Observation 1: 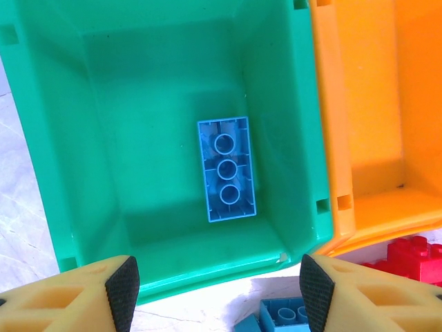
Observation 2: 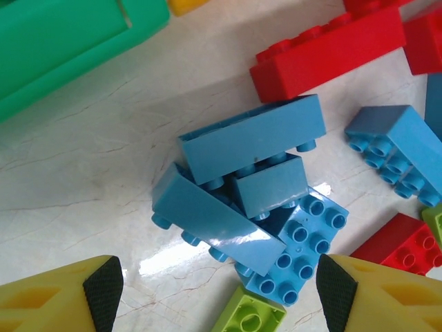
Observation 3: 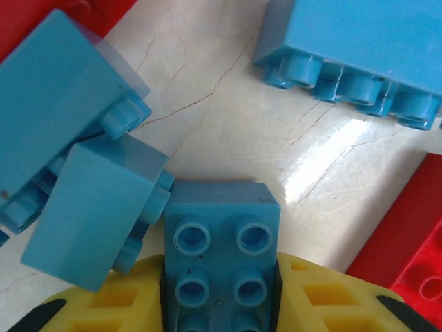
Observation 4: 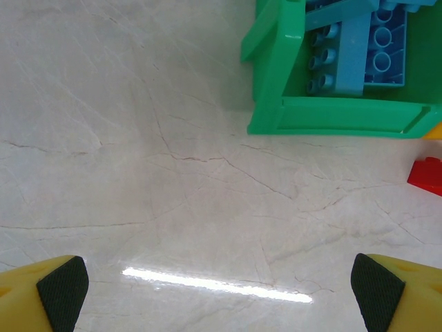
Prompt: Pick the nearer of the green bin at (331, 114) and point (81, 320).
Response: The green bin at (331, 114).

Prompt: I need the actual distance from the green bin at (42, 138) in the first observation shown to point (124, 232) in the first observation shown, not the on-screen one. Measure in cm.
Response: 9.7 centimeters.

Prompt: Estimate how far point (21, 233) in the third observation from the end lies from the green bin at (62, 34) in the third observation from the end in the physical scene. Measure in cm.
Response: 9.8 centimeters.

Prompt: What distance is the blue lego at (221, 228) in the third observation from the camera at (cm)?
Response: 7.4 centimeters.

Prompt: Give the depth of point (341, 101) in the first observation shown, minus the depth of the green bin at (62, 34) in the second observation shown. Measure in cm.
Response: 3.1 centimeters.

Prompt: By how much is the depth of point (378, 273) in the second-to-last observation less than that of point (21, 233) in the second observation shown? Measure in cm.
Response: 3.6 centimeters.

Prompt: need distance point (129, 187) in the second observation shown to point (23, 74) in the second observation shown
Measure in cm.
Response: 6.7 centimeters.

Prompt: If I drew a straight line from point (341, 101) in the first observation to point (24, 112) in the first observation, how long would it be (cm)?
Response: 12.6 centimeters.

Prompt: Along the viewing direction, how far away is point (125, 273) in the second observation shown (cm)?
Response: 14.6 centimeters.

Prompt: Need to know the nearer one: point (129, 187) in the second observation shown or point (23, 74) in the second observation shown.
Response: Point (23, 74) in the second observation shown.

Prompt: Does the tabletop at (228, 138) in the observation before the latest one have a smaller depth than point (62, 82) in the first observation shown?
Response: Yes.

